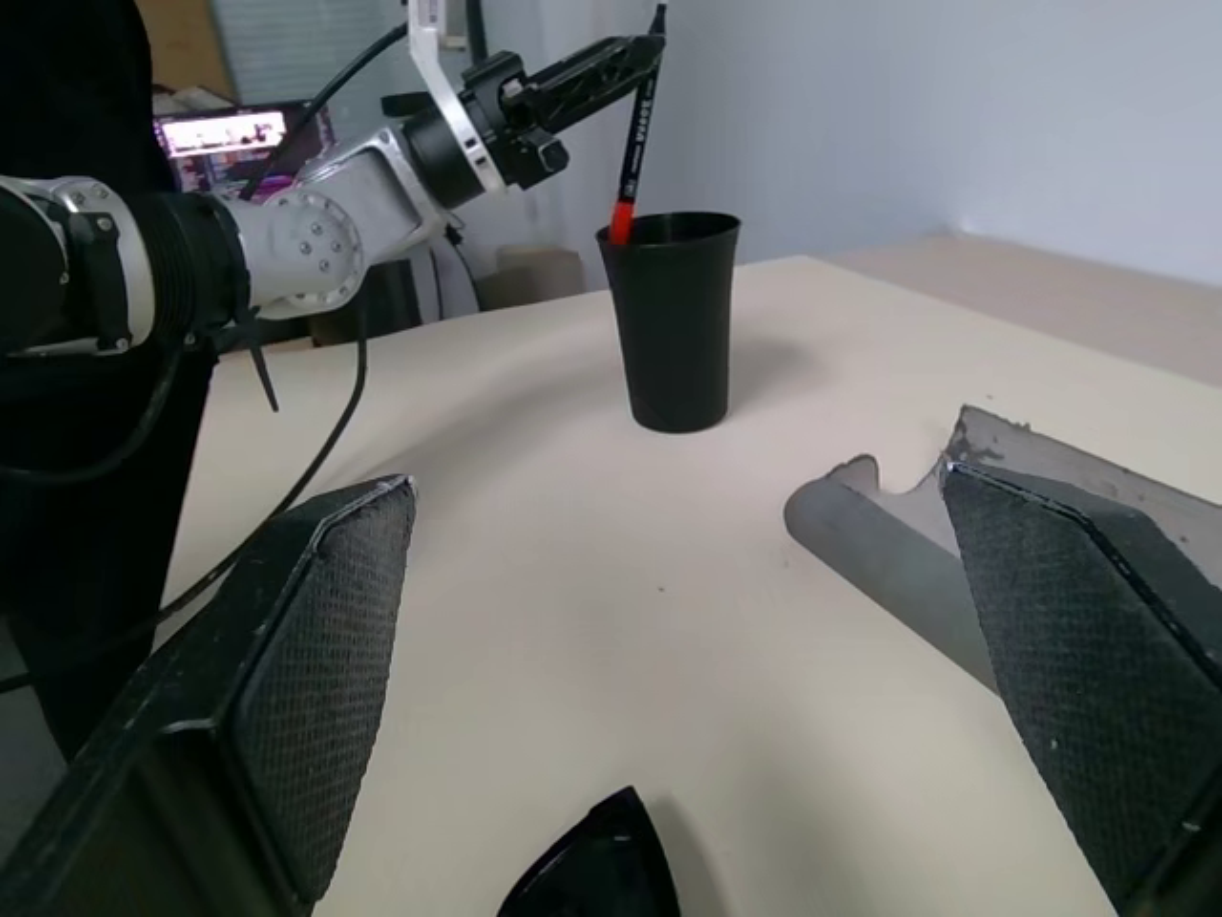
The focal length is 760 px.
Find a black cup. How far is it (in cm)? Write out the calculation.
Position in the image: (676, 381)
Opposite edges: (617, 322), (730, 322)
Size in pixels = 730 - 617 = 113 px
True size: about 6.4 cm
Distance from the camera = focal length * true size / size in pixels = 760 * 6.4 / 113 = 43.0 cm
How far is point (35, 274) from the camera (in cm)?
25.0
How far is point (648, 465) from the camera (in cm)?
41.7
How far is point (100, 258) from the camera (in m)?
0.27
